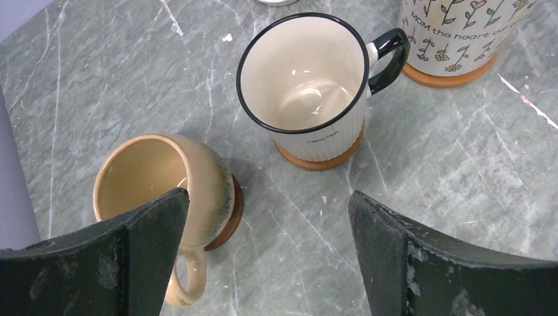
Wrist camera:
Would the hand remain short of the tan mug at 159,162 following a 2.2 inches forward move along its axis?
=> Yes.
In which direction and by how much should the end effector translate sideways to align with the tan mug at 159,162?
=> 4.0 inches left.
